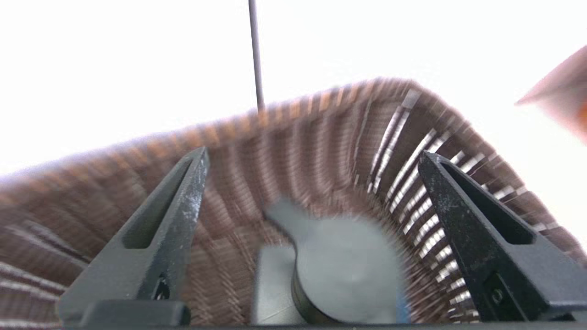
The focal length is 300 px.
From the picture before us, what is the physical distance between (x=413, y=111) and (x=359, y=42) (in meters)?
0.062

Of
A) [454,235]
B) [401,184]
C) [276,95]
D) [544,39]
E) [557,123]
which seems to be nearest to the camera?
[454,235]

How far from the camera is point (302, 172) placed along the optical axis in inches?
8.95

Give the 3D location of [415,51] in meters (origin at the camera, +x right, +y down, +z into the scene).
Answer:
(0.087, -0.082, 0.207)

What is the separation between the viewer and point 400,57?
0.205m

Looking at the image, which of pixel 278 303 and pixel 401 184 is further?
pixel 401 184

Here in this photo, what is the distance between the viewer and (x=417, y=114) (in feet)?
0.667

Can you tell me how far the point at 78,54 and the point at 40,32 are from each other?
0.013m

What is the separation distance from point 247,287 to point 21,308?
0.417 ft

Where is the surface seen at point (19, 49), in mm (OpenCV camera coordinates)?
(-108, -47, 116)

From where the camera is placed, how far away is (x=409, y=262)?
0.229 meters

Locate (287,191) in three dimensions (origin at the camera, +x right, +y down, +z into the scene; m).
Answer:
(-0.005, 0.020, 0.235)

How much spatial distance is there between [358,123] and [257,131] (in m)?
0.078

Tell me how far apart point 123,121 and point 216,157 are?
0.053 meters

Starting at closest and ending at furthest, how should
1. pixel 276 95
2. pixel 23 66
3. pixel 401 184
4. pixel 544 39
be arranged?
pixel 23 66 < pixel 276 95 < pixel 401 184 < pixel 544 39

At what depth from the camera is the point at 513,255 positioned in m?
0.073

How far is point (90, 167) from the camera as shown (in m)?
0.157

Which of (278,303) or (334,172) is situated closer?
(278,303)

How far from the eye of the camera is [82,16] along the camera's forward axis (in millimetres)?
115

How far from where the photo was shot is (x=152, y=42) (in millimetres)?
133

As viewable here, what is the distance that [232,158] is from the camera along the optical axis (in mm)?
186

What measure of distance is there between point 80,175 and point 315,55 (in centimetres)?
14.6

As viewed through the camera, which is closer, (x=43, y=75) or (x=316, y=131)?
(x=43, y=75)
